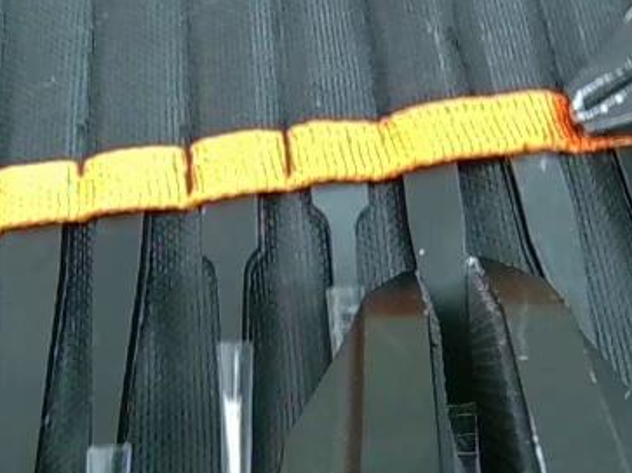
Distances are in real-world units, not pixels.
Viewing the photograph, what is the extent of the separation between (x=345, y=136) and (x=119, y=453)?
0.057 metres

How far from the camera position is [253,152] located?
0.113m

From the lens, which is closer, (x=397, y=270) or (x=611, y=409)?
(x=611, y=409)

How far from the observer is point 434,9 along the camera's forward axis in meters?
0.115

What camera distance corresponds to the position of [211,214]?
0.362 ft

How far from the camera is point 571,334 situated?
71 mm

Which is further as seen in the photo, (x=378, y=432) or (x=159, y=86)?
(x=159, y=86)

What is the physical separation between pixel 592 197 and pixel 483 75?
26 millimetres

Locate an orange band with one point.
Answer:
(147, 173)

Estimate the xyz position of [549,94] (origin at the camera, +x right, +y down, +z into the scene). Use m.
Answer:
(0.038, -0.023, 0.108)

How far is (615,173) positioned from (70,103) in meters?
0.092

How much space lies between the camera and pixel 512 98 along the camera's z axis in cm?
10.7

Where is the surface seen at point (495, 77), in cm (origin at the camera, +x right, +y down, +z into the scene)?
(2.9, -2.6, 10.9)

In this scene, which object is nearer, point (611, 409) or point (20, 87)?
point (611, 409)

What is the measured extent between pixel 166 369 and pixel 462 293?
45mm

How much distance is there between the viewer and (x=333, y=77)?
0.374 ft

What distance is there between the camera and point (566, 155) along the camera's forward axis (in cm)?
10.6

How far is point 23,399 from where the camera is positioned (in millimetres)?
105
